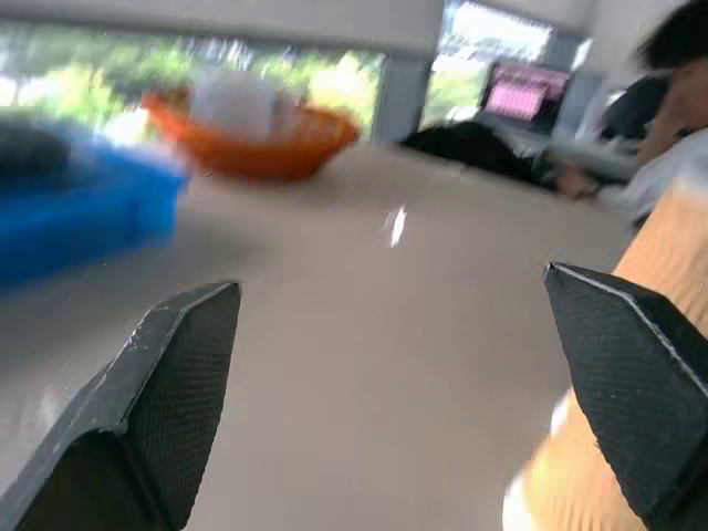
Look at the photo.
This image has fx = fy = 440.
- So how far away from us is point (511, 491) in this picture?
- 20.8 cm.
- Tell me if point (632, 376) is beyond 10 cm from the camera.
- Nope.
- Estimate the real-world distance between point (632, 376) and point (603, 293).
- 1.5 cm.
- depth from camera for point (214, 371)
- 8.3 cm.
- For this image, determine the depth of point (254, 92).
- 51.9 cm.
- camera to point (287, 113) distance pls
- 58.3 cm.
